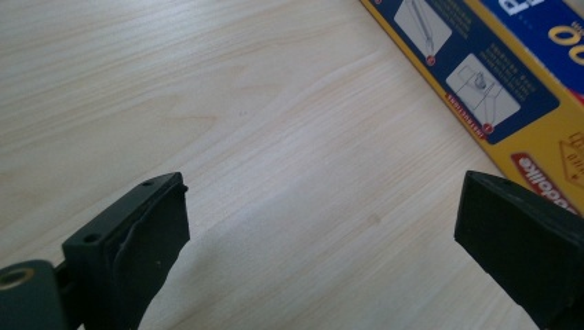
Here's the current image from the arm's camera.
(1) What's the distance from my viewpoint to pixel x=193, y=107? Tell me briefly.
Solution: It's about 15.3 cm away.
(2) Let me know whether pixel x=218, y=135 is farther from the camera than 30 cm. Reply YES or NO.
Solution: NO.
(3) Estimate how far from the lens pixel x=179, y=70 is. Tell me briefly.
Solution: Approximately 16.0 cm.
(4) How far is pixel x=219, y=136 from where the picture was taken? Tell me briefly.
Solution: It's about 14.9 cm away.
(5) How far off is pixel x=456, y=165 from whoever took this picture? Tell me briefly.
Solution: About 16.5 cm from the camera.
